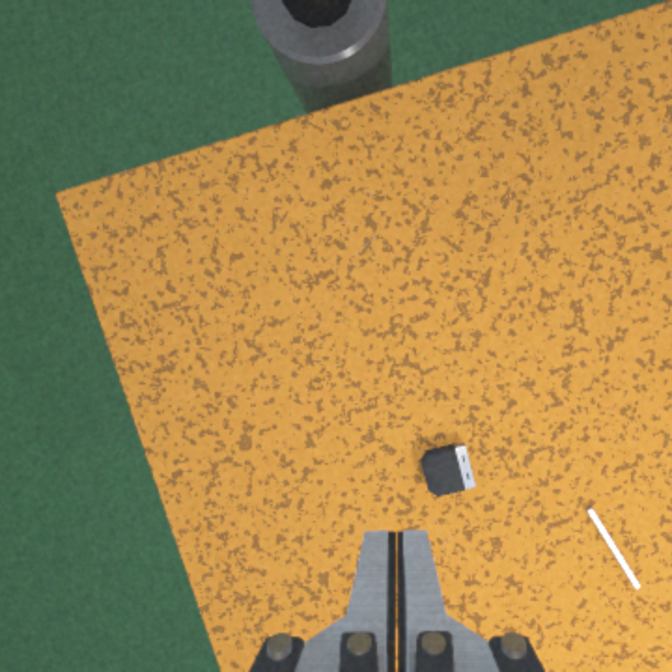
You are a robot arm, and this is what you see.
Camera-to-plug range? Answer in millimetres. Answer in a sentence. In this image, the depth of the plug is roughly 321mm.
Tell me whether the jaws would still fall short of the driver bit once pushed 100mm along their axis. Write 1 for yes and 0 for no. 1
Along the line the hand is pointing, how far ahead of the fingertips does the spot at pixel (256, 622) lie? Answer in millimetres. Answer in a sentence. The forward offset of the spot at pixel (256, 622) from the gripper's fingertips along the tool axis is 196mm.
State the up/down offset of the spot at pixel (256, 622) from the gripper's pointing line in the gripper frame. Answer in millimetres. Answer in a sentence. In the gripper frame, the vertical correction needed to align with the spot at pixel (256, 622) is 197mm down.
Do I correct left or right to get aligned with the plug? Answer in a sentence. Relative to the gripper, the plug is on the right.
